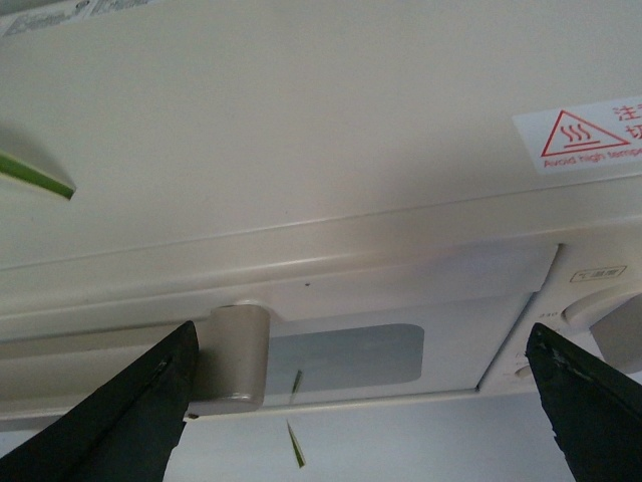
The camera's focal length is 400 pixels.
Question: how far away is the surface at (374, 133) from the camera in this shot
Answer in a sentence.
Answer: Seen from the camera, the surface at (374, 133) lies at a depth of 4.2 in.

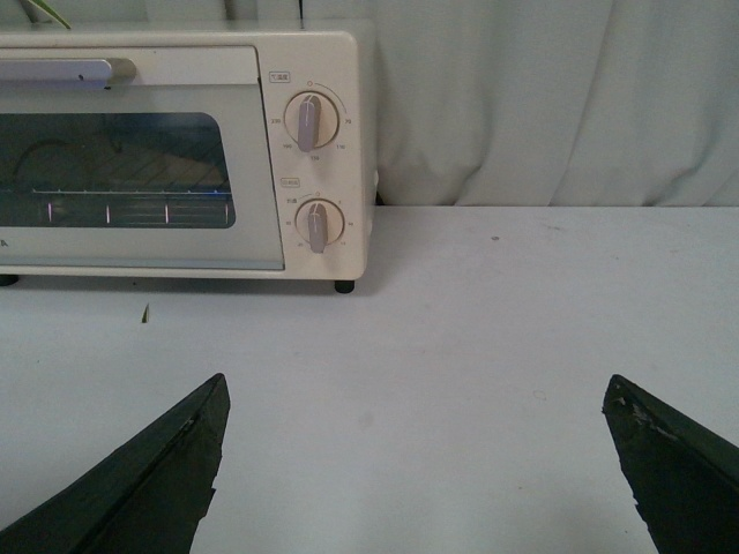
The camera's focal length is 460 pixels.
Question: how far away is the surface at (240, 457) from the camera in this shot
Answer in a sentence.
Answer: Seen from the camera, the surface at (240, 457) lies at a depth of 10.3 in.

